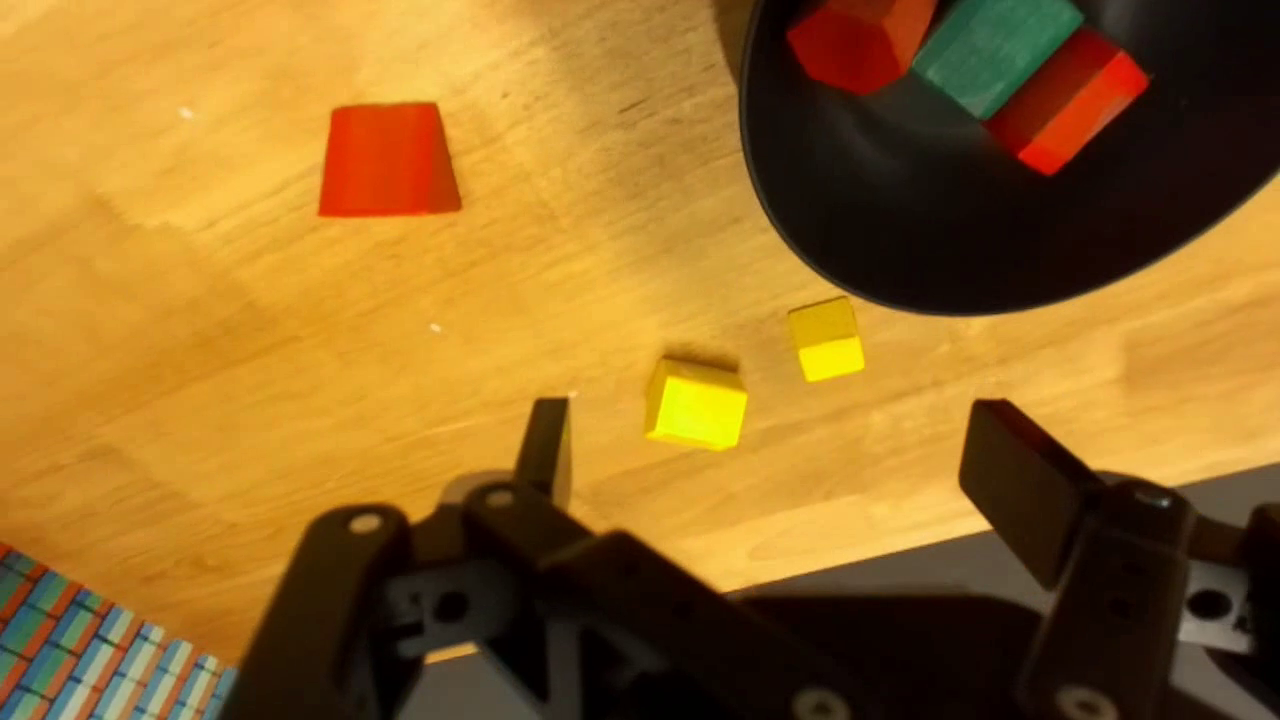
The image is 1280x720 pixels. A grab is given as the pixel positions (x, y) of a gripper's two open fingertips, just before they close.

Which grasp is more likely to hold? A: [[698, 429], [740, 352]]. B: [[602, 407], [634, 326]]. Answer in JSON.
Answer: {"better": "A", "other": "misses"}

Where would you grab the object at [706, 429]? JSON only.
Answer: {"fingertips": [[631, 375], [754, 399]]}

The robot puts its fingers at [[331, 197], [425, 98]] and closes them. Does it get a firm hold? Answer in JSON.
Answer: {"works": false, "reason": "slips"}

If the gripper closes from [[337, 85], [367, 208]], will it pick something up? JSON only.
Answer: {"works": true}

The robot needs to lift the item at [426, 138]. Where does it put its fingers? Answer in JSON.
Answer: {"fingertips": [[319, 168], [468, 158]]}

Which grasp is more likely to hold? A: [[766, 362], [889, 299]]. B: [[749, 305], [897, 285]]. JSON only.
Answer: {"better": "A", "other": "misses"}

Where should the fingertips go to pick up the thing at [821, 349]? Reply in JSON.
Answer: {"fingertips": [[771, 346], [878, 319]]}

